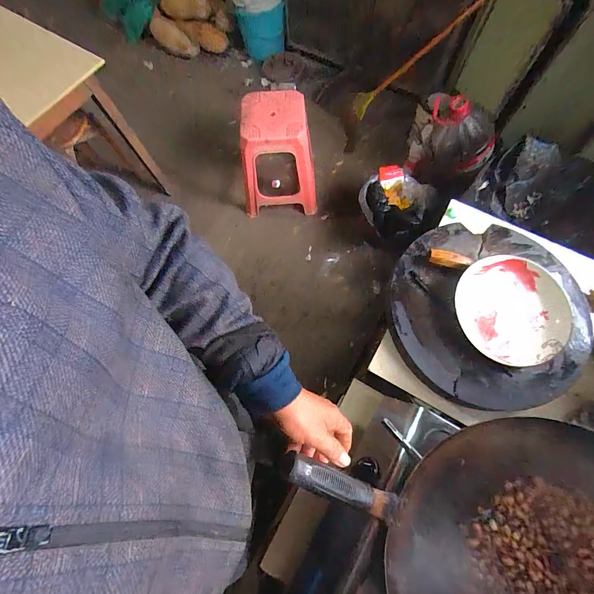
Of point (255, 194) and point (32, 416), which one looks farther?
point (255, 194)

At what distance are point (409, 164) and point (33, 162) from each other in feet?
5.423

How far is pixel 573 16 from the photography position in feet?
3.405

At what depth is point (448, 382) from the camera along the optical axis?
0.571 m

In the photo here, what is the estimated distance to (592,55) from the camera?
111.7cm

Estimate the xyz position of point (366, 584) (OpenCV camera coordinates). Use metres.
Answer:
(0.107, 0.445, 0.494)

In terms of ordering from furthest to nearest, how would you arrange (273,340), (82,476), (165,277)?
(273,340)
(165,277)
(82,476)

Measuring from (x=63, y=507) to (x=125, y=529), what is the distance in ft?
0.152

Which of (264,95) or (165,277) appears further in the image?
(264,95)

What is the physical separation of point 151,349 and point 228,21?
2595 mm

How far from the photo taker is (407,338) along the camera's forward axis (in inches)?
23.46

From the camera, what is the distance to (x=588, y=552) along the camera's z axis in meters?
0.428

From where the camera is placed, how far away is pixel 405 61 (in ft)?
4.795

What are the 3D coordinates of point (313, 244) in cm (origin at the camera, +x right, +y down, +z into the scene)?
(8.6, -26.9, 162.8)

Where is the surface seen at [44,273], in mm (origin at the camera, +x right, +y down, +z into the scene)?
(-158, -15, 199)

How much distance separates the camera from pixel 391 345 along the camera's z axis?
615 millimetres

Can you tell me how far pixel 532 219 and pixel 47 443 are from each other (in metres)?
1.302

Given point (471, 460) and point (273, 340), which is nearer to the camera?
point (273, 340)

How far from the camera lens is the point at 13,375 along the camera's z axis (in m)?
0.161

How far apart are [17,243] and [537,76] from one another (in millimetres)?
1653

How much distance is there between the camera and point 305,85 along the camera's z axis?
2045 millimetres

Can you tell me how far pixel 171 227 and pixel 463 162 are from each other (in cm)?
145.3

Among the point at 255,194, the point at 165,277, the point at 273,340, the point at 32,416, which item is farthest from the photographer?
the point at 255,194
